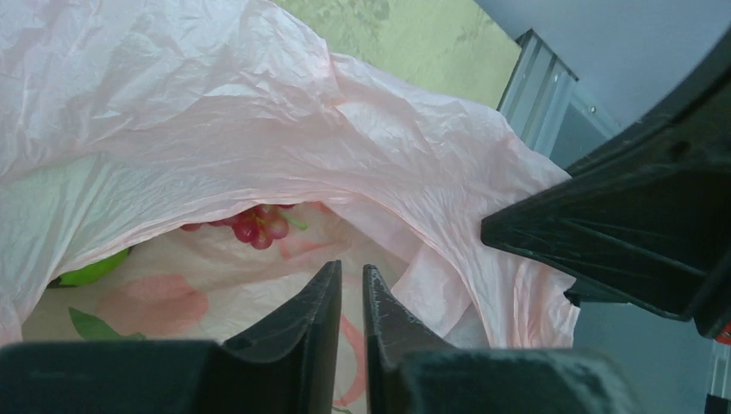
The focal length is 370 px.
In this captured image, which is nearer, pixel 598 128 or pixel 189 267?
pixel 189 267

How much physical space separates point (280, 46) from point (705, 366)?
75.3 centimetres

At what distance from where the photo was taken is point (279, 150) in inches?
6.66

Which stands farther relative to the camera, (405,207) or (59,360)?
(405,207)

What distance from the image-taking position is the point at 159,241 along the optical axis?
0.27 metres

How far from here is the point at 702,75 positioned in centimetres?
12.2

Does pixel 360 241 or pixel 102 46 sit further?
pixel 360 241

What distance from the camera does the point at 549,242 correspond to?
155mm

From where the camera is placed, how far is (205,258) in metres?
0.28

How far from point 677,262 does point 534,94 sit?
379 mm

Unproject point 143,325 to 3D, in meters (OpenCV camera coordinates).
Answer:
(-0.159, 0.080, 0.255)

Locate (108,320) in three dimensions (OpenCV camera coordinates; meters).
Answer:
(-0.177, 0.074, 0.247)

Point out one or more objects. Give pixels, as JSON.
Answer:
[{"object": "lime-green fruit", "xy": [90, 272]}]

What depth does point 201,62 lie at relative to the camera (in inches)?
6.00

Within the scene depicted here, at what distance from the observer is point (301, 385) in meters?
0.06

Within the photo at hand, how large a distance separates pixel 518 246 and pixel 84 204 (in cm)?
19.4

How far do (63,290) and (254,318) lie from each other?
0.13 meters

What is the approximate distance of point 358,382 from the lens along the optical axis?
323 mm
